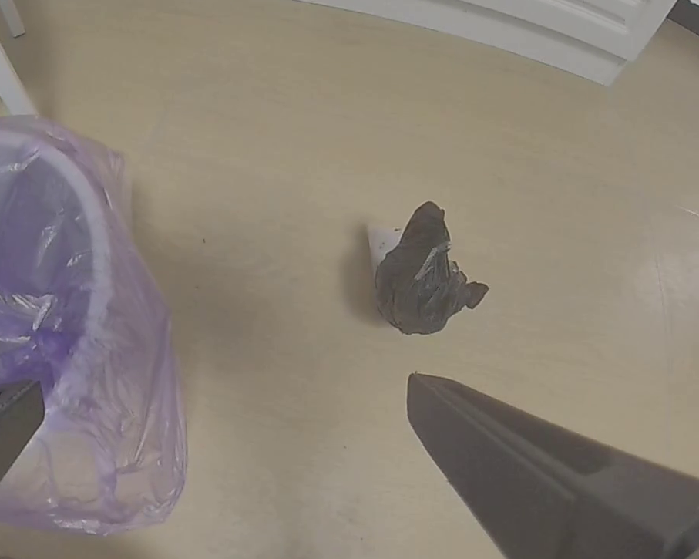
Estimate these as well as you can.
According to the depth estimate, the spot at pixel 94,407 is 16.8 cm from the camera.
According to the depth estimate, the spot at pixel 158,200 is 45.3 cm from the camera.
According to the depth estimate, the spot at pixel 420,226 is 34.6 cm from the camera.
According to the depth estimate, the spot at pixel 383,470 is 42.1 cm from the camera.
